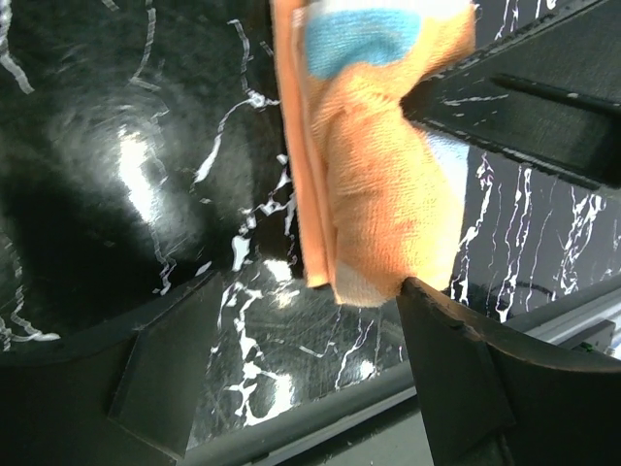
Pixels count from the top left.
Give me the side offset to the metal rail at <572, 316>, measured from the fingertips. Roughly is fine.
right by 28 centimeters
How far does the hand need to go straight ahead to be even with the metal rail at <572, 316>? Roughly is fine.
about 11 centimeters
